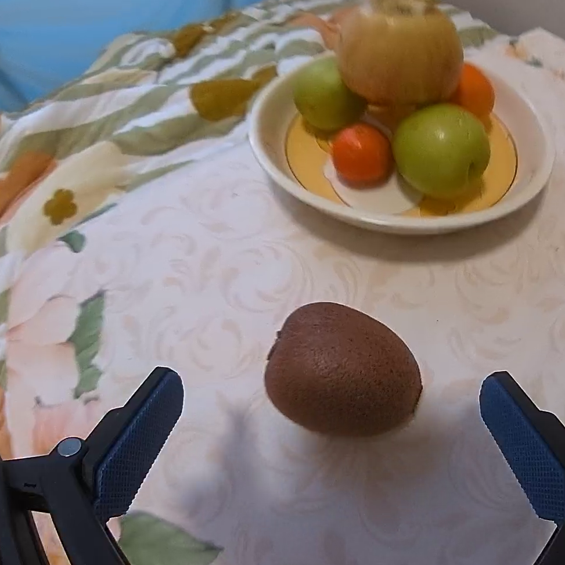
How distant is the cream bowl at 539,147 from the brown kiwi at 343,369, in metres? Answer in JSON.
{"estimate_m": 0.186}

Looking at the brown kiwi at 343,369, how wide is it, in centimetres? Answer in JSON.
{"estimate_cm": 6.3}

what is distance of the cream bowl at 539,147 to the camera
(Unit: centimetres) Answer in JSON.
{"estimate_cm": 19.5}

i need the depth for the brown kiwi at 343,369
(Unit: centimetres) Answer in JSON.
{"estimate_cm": 12.7}

